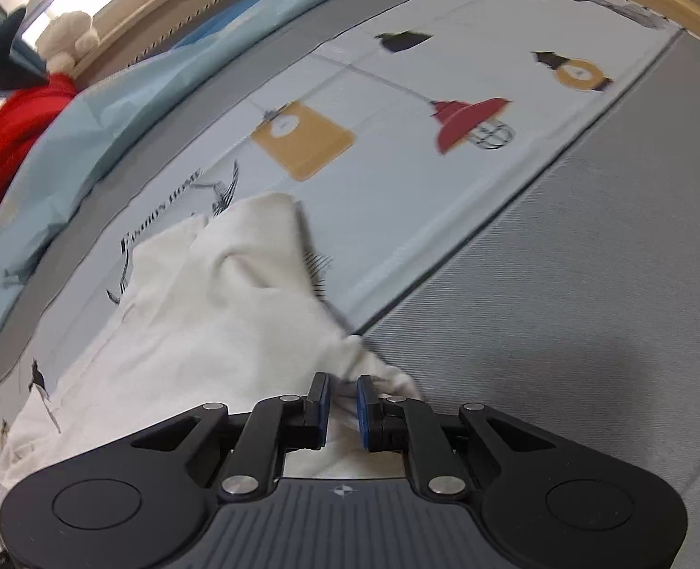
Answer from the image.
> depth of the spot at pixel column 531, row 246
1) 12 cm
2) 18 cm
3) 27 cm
2
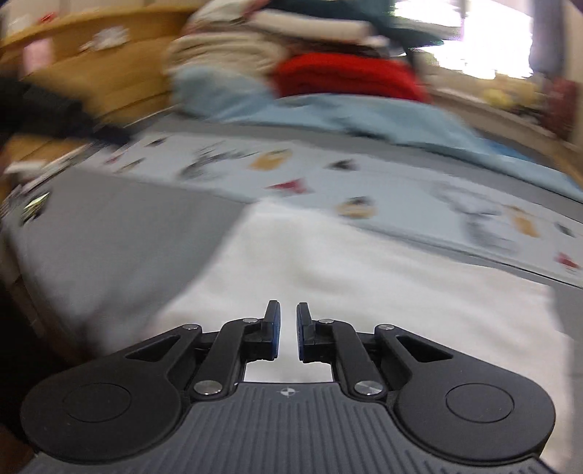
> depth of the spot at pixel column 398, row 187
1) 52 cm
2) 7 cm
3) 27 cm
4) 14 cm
1
